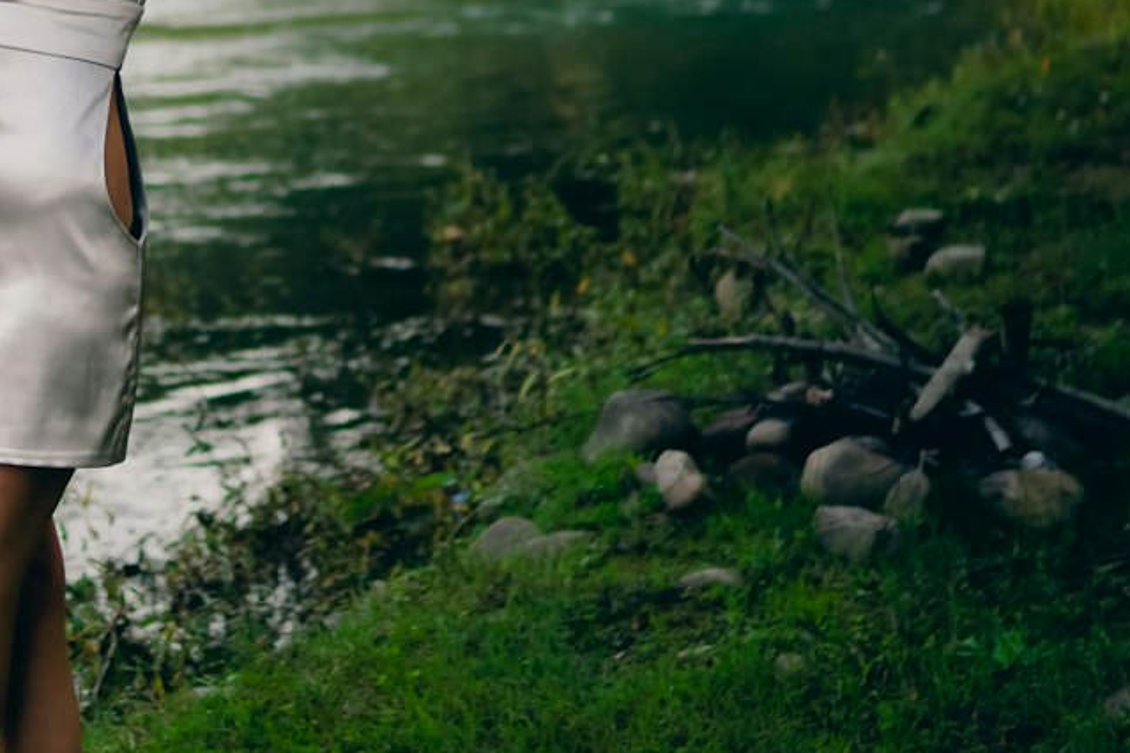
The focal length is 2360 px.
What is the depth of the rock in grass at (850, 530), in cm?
526.2
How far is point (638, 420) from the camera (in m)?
6.072
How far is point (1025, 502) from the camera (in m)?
5.234
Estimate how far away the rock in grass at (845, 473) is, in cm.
551.6
